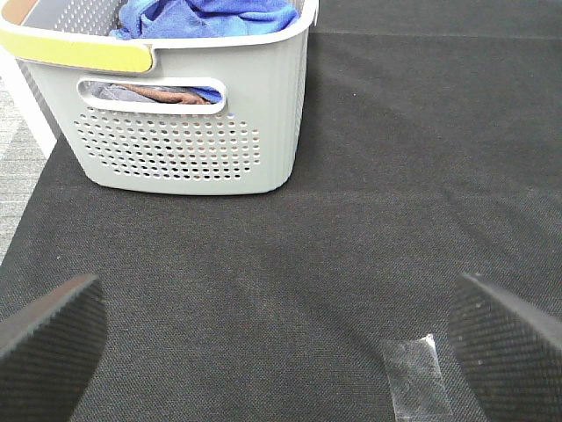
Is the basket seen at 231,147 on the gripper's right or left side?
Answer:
left
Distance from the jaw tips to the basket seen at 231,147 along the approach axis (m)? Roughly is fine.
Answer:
0.29 m
